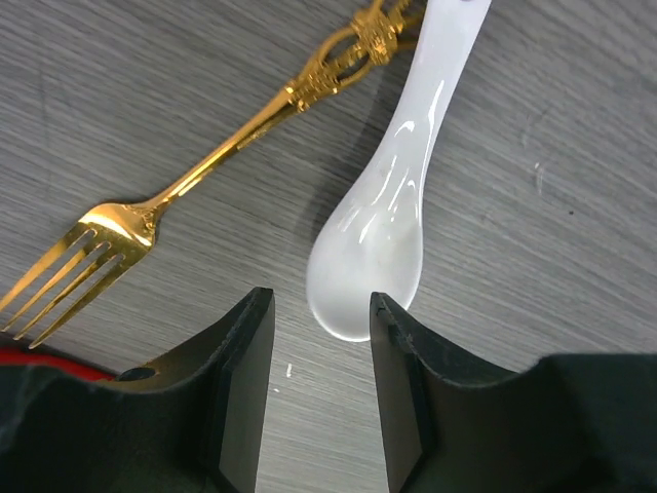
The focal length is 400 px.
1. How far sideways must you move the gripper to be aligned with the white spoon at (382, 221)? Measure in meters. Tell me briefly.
Maybe 0.023m right.
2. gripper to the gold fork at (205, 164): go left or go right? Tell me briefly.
Left, no doubt.
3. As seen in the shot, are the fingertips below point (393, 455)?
No.
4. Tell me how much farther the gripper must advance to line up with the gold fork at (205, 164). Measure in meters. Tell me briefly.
About 0.033m, forward only.
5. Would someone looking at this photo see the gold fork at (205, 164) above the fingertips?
Yes.
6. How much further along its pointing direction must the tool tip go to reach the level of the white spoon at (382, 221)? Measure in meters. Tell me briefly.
About 0.022m along the axis.
